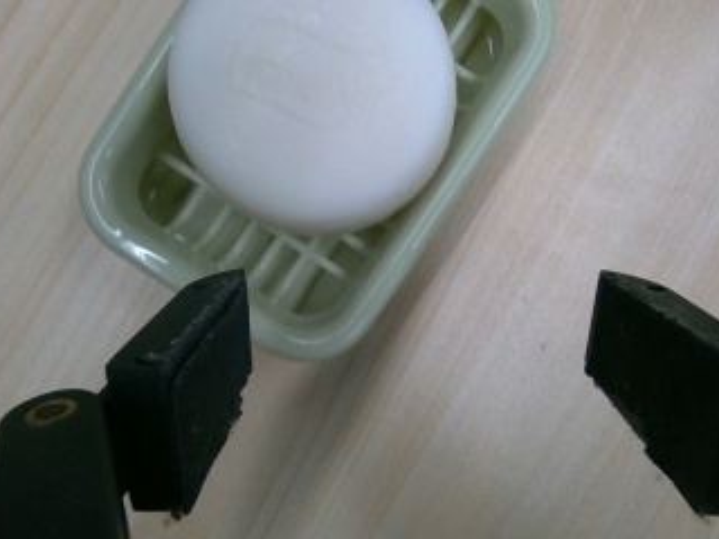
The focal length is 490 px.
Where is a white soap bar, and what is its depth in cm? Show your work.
Pixel: (313, 81)
Edges: (174, 116), (452, 116)
Apparent span = 452 - 174 = 278 px
True span ~ 6.1 cm
Distance = focal length * true span / apparent span = 490 * 6.1 / 278 = 10.8 cm
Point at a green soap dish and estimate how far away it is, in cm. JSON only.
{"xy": [326, 279], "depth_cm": 14.3}
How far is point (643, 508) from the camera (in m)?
0.166
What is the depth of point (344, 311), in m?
0.128
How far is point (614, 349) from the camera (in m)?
0.089
